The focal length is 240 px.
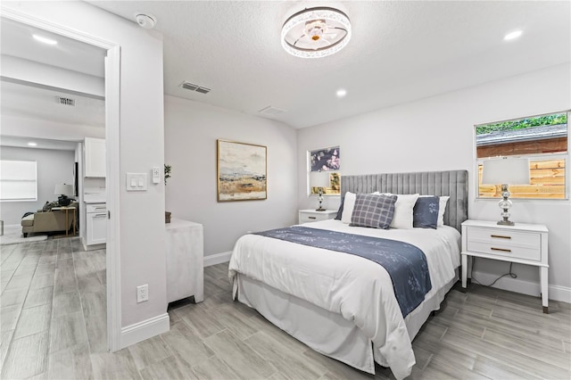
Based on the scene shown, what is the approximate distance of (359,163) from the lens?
13.8 ft

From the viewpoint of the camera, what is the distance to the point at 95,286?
294cm

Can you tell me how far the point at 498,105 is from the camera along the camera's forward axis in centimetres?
287

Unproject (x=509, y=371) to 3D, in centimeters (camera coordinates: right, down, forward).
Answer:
(146, 118, 153)

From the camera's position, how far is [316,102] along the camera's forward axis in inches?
146

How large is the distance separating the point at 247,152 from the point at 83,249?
3.88 meters

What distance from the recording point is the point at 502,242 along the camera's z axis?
8.11 feet

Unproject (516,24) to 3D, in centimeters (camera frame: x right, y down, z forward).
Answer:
(188, -135, 193)

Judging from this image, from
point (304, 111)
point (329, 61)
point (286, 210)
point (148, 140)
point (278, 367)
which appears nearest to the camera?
point (278, 367)

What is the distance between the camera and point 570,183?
2.51 m

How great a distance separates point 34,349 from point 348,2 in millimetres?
3456

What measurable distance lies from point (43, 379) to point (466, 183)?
14.3 ft

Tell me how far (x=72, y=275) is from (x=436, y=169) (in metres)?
5.34

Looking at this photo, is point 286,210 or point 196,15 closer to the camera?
point 196,15

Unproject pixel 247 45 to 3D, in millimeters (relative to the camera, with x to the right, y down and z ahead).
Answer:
(-359, -1366, 2242)

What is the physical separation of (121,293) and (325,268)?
60.8 inches

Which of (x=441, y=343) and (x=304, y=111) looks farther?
(x=304, y=111)

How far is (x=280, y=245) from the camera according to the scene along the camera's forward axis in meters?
2.11

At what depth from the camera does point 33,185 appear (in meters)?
7.25

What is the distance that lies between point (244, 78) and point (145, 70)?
124 centimetres

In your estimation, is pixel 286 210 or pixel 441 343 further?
pixel 286 210

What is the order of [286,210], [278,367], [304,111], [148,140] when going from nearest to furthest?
[278,367] < [148,140] < [304,111] < [286,210]

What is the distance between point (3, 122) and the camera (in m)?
4.46
